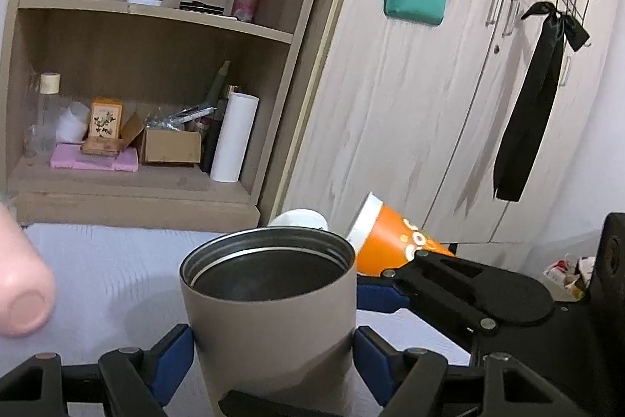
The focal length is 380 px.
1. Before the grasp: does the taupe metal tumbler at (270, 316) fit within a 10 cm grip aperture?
Yes
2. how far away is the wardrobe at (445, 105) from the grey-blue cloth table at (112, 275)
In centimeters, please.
The distance is about 69.9 cm.
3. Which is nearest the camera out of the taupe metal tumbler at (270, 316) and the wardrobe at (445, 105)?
Going with the taupe metal tumbler.
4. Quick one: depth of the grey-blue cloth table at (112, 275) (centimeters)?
It's about 29.9 cm away.
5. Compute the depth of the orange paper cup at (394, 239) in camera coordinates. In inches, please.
About 14.4 in from the camera.
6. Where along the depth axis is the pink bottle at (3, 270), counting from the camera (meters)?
I'd say 0.192 m.
